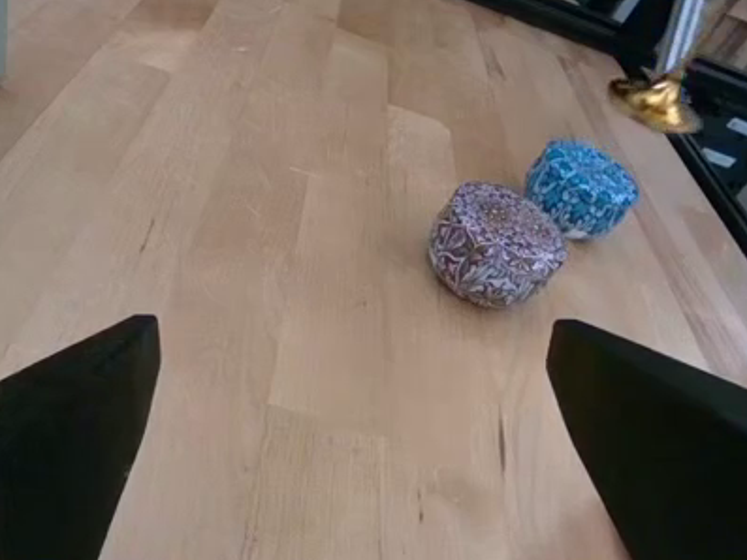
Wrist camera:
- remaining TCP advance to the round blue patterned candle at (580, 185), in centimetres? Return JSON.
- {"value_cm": 26.0}
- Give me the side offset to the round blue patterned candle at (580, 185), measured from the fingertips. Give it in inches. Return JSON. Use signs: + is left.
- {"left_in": -6.3}
